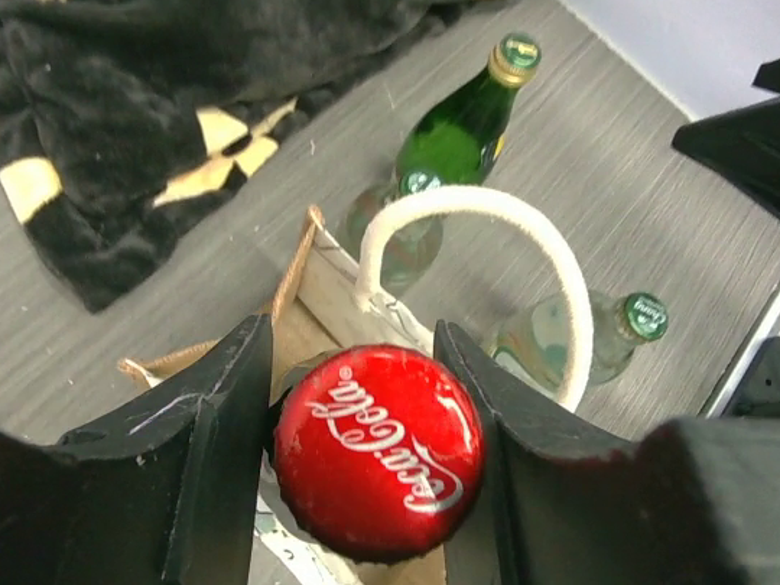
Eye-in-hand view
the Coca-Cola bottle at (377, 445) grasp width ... 3.4 cm
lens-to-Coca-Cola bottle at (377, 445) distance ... 8.2 cm
